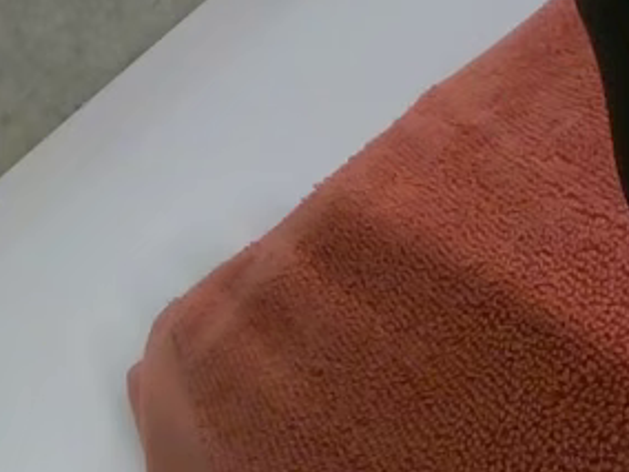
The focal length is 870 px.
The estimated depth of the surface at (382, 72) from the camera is 383 mm.
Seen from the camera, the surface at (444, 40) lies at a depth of 370 mm.
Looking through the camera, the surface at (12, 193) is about 574 mm away.
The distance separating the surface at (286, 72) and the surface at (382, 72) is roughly 79 mm.
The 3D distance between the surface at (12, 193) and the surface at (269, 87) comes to 229 mm.
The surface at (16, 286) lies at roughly 437 mm from the camera.
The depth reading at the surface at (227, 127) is 436 mm.
